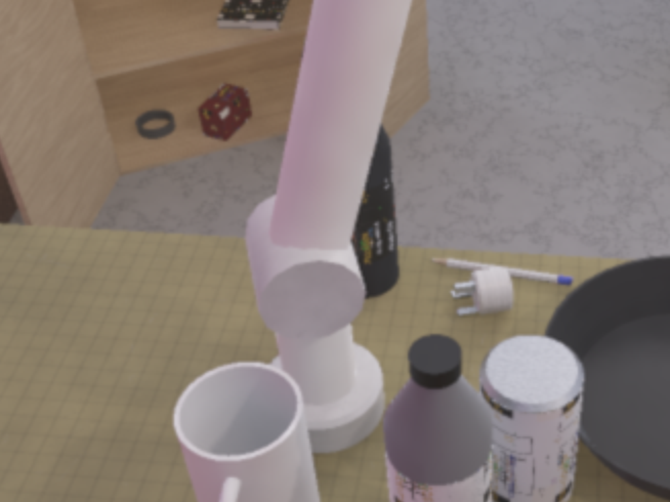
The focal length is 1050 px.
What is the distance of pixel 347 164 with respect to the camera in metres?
0.630

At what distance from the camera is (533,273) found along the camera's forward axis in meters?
0.887

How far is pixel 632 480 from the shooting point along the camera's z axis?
0.701 metres

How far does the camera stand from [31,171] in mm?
2120

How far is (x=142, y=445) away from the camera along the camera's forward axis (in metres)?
0.796

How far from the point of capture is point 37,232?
100.0 centimetres
